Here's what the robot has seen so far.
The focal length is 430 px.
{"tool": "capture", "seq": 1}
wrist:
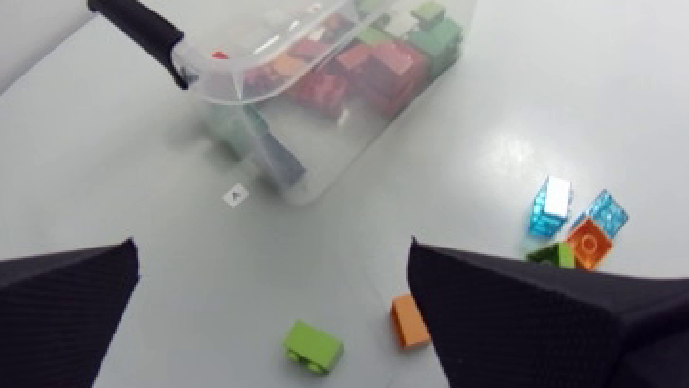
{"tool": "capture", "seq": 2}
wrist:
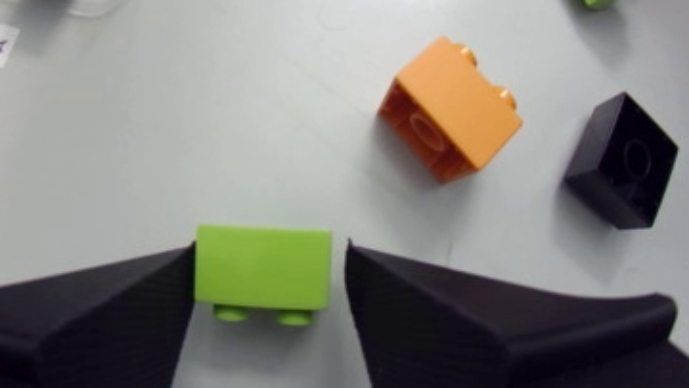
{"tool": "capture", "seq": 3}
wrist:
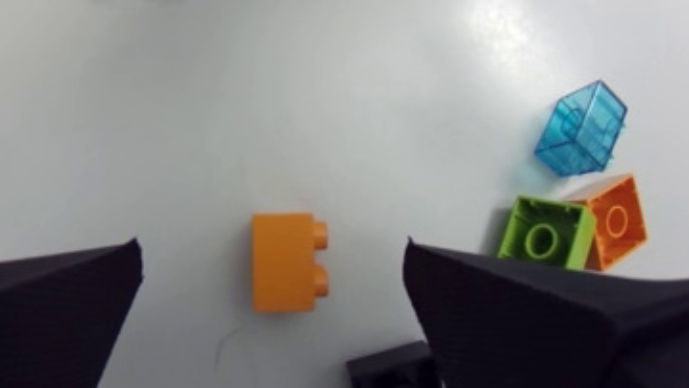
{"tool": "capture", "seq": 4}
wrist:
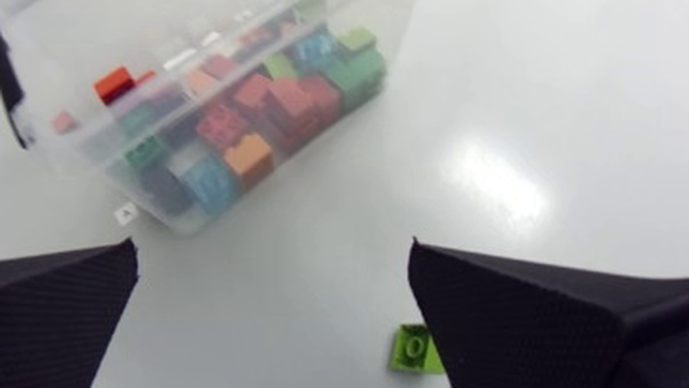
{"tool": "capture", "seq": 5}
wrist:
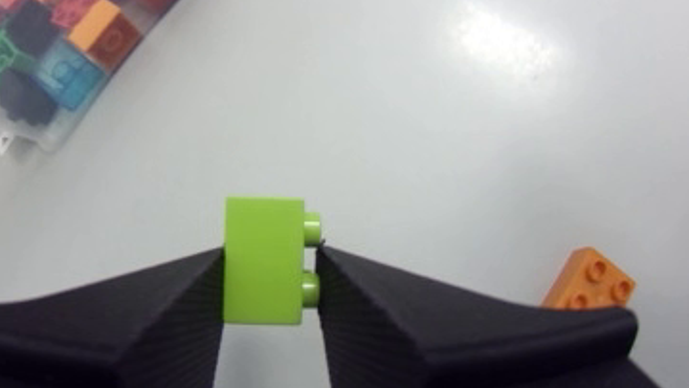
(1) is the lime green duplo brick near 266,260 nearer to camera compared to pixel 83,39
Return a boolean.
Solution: true
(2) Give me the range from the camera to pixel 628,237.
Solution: about 180 mm
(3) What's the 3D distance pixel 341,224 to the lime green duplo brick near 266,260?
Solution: about 92 mm
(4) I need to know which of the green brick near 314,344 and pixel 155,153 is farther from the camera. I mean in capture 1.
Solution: pixel 155,153
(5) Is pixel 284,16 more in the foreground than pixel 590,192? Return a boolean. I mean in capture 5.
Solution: false
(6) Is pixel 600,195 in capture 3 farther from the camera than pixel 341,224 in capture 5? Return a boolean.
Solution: false
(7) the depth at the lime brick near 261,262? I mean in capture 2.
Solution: about 92 mm
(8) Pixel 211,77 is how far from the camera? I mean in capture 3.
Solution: about 163 mm
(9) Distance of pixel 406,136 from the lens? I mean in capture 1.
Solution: about 354 mm
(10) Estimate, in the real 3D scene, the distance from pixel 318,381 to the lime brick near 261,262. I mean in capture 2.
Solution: about 56 mm
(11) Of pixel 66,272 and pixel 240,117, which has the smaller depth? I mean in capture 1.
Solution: pixel 66,272
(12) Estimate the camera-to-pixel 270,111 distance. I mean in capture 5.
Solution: about 212 mm
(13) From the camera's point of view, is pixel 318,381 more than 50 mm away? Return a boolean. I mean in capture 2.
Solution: true
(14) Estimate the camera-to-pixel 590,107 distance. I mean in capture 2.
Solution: about 141 mm
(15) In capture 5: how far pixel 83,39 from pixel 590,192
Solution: about 269 mm
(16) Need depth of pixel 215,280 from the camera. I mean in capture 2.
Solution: about 91 mm
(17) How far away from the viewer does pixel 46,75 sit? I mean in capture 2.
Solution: about 127 mm
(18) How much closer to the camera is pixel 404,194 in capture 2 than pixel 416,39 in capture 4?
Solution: 272 mm
